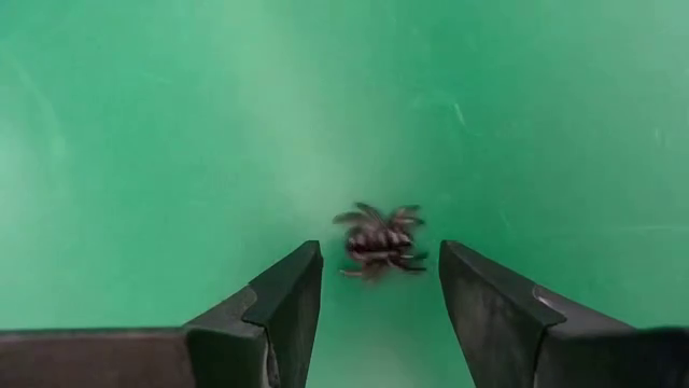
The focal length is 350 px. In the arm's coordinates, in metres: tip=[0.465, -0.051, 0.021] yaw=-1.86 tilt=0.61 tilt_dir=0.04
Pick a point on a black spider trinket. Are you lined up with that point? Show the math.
Black spider trinket: at (379, 239)
Where the gripper would land, going straight down: (382, 258)
Offset right in the picture ≈ -0.001 m
Offset up in the picture ≈ 0.006 m
Picture right, in the arm's axes = (cos(yaw), sin(yaw)) = (cos(-1.86), sin(-1.86)) = (-0.285, -0.958)
Picture up, in the arm's axes = (-sin(yaw), cos(yaw)) = (0.958, -0.285)
Move = offset right · picture right + offset up · picture up = -0.001 · (-0.285, -0.958) + 0.006 · (0.958, -0.285) = (0.006, -0.001) m
Target = tip + move = (0.465, -0.051) + (0.006, -0.001) = (0.471, -0.052) m
Distance to move = √(0.006² + (-0.001)²) = 0.006 m
Lined up (within 0.02 m)? 0.006 < 0.02, so yes
